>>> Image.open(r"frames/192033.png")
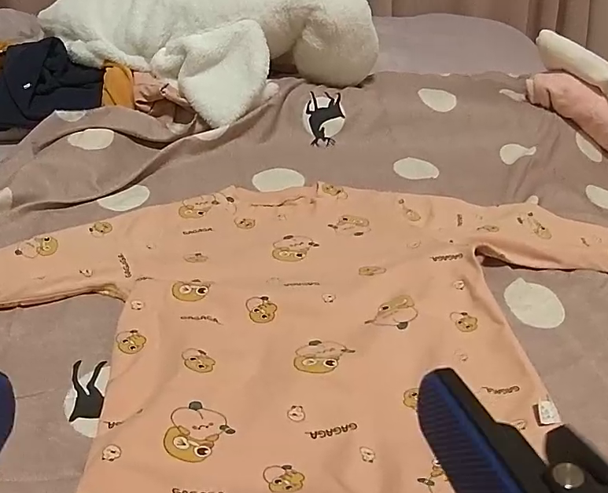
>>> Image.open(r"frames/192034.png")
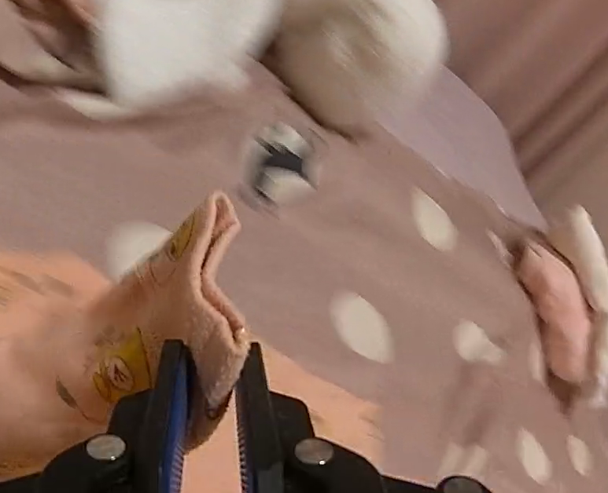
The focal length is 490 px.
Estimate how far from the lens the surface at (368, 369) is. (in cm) 40.5
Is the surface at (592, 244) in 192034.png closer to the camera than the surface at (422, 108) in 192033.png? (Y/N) Y
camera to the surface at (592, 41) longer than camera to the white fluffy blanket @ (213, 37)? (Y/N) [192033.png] Y
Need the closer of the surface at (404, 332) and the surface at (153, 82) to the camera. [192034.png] surface at (153, 82)
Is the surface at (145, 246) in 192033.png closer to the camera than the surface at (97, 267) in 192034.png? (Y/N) N
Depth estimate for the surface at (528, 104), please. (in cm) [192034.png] 132.2
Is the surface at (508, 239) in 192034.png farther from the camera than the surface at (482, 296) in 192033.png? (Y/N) Y
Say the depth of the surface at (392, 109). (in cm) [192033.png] 73.7
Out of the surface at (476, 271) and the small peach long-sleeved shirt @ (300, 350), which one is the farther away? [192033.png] surface at (476, 271)
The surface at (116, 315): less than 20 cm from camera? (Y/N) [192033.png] N
